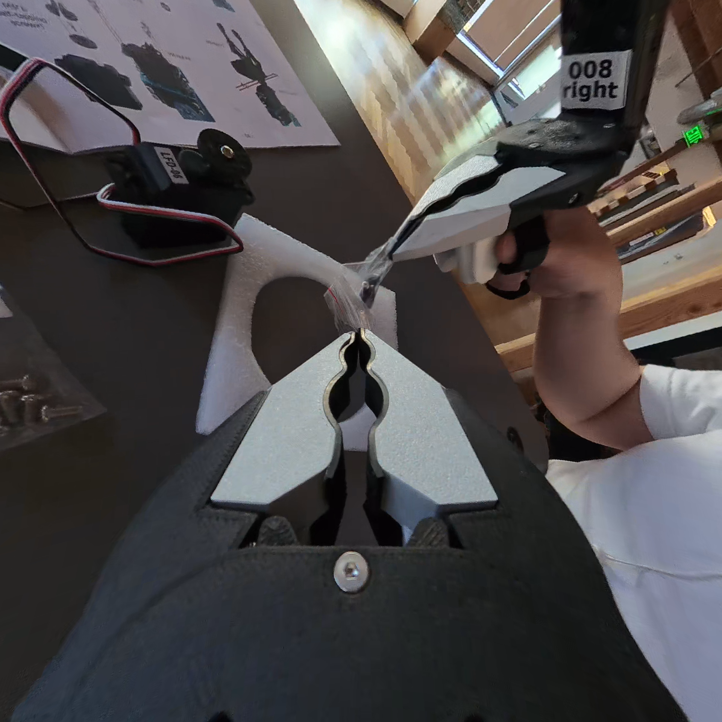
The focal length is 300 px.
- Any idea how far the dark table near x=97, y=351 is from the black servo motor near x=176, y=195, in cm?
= 6.7
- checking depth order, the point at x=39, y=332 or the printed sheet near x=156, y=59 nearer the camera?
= point at x=39, y=332
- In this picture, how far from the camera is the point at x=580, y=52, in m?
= 0.171
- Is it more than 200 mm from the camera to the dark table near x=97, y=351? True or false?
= False.
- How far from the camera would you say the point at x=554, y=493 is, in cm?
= 6.6
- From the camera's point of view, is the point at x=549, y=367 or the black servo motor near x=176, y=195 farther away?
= point at x=549, y=367
